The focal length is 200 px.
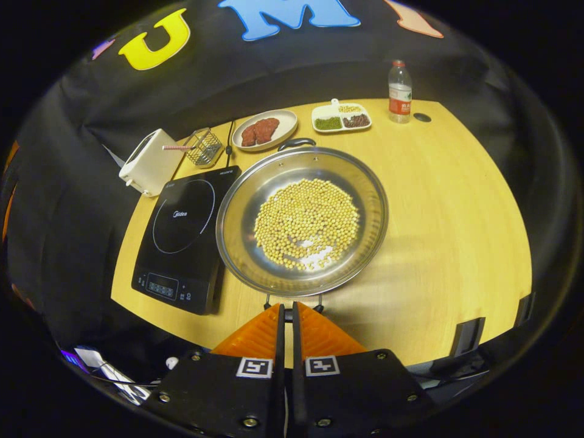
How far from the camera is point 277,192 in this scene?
369mm

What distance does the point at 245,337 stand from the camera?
0.288 feet

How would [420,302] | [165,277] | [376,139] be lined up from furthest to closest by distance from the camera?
[376,139], [165,277], [420,302]

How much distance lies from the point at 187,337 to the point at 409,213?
518mm

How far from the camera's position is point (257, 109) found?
591 millimetres

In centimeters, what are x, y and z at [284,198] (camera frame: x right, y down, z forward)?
(-1.4, -4.5, 36.0)

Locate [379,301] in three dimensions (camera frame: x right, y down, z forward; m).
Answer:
(0.134, 0.141, 0.250)

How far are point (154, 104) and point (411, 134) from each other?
34.40 inches

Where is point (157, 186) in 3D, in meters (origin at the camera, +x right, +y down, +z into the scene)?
(-0.413, -0.117, 0.486)

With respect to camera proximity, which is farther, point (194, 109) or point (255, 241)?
point (194, 109)

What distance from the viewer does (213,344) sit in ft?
0.885

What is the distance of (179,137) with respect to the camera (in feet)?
2.147

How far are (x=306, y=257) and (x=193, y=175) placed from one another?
0.360 meters

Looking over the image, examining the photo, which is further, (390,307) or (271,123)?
(271,123)

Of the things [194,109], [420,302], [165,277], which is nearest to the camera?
[420,302]

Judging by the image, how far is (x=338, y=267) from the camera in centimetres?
27.3

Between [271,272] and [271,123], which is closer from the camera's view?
[271,272]

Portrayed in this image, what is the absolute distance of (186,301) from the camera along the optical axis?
0.278 metres

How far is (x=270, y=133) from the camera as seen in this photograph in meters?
0.492

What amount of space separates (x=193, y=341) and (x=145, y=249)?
0.875ft

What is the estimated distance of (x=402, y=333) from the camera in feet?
0.695

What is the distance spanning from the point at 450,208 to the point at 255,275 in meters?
0.388

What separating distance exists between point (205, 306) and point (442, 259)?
16.03 inches
